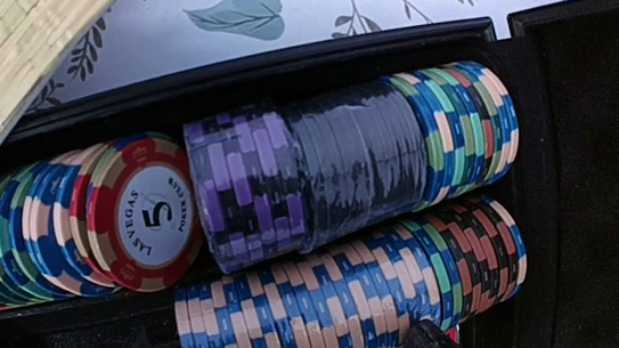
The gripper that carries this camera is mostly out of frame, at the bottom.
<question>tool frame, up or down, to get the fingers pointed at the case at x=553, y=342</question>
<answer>You'd move down.</answer>
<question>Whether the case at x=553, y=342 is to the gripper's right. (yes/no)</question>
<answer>Yes</answer>
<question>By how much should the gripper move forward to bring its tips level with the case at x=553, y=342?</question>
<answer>Around 8 millimetres to go.</answer>
